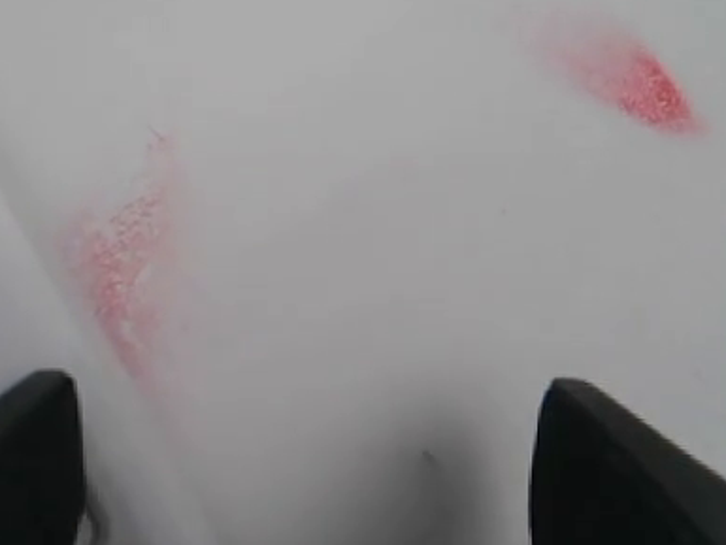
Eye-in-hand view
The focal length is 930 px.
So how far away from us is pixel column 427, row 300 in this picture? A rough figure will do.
16 cm from the camera.

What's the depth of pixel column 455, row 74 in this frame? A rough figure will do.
Pixel column 455, row 74 sits about 17 cm away.

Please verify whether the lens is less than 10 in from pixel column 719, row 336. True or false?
true

